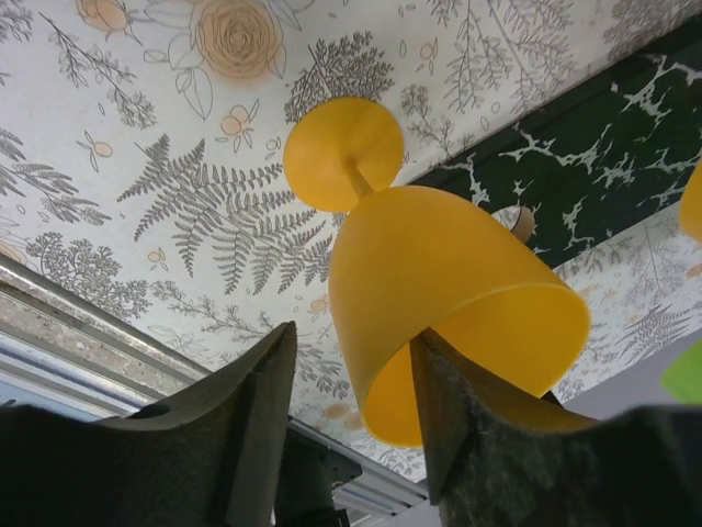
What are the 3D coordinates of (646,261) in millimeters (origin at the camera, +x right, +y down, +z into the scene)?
(292, -7, 426)

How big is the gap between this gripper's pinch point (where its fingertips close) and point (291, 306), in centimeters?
18.9

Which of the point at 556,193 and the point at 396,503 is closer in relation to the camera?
the point at 556,193

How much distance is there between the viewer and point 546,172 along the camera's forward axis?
289 mm

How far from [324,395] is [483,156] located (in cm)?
27.2

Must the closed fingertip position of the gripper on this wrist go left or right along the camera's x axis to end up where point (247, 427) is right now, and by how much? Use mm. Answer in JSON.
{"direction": "left", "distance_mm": 18}

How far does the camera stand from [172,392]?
0.358m

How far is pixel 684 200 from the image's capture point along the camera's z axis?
6.64 inches

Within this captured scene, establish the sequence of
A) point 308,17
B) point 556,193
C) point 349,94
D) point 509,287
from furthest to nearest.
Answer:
point 556,193, point 349,94, point 308,17, point 509,287

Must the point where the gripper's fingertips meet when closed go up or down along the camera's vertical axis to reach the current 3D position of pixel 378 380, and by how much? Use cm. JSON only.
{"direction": "down", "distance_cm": 2.5}

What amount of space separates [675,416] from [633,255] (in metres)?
0.452

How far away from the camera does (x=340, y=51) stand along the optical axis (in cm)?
22.2

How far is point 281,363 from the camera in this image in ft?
0.359

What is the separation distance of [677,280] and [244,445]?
1.786 feet

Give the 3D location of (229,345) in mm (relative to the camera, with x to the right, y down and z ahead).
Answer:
(-99, 61, 340)

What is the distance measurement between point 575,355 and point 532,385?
2.1 cm

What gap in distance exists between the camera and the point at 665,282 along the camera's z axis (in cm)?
46.5

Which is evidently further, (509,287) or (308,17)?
(308,17)

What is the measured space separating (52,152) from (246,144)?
0.097m

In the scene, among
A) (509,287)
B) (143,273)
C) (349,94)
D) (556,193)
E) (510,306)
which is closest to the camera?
(509,287)

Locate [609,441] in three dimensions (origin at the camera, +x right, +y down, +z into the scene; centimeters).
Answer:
(2.1, 1.4, 3.5)

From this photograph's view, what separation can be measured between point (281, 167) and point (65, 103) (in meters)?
0.110

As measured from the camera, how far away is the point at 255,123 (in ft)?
0.767

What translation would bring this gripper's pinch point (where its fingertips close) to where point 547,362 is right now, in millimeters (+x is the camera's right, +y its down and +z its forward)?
(75, 18, 15)

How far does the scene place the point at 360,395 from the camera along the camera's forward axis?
130mm

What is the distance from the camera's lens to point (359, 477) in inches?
22.21
